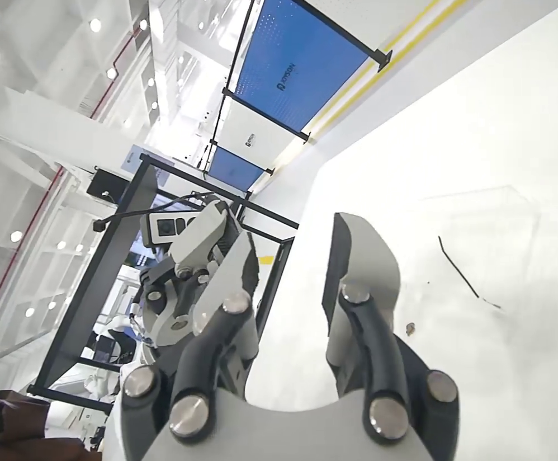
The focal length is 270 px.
Looking through the camera, point x=306, y=93 is about 2.30 metres away.
Of the two, the small brown scrap located at x=409, y=328 and point x=159, y=62, the farther is point x=159, y=62.
For point x=196, y=80 versus point x=441, y=51, closer to the camera is point x=441, y=51.
